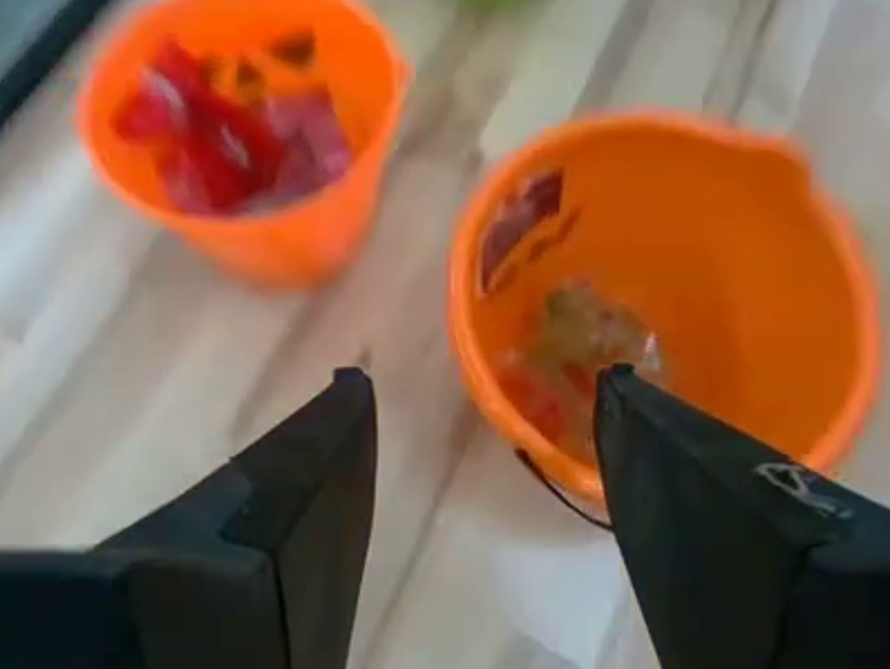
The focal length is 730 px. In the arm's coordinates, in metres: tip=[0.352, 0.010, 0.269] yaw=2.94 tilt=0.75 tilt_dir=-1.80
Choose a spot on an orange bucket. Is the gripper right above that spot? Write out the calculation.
Orange bucket: pixel (687, 220)
Spot straight below the gripper: (431, 526)
Offset right in the picture: about 0.119 m
Offset up in the picture: about 0.132 m
Picture right, in the arm's axes = (cos(yaw), sin(yaw)) = (cos(2.94), sin(2.94)) = (-0.980, 0.200)
Picture up, in the arm's axes = (-sin(yaw), cos(yaw)) = (-0.200, -0.980)
Move = offset right * picture right + offset up * picture up = 0.119 * (-0.980, 0.200) + 0.132 * (-0.200, -0.980) = (-0.143, -0.106) m
Goal = tip + move = (0.352, 0.010) + (-0.143, -0.106) = (0.209, -0.096) m
Length of the move = sqrt((-0.143)^2 + (-0.106)^2) = 0.178 m
Lined up (within 0.02 m)? 0.178 >= 0.02, so no
